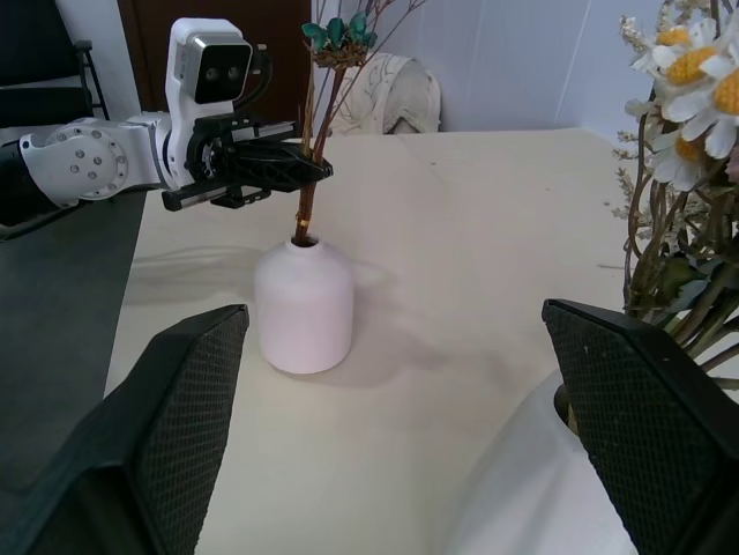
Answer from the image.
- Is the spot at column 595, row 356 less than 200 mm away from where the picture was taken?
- yep
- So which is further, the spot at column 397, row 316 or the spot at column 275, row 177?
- the spot at column 397, row 316
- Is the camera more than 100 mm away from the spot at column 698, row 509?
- nope
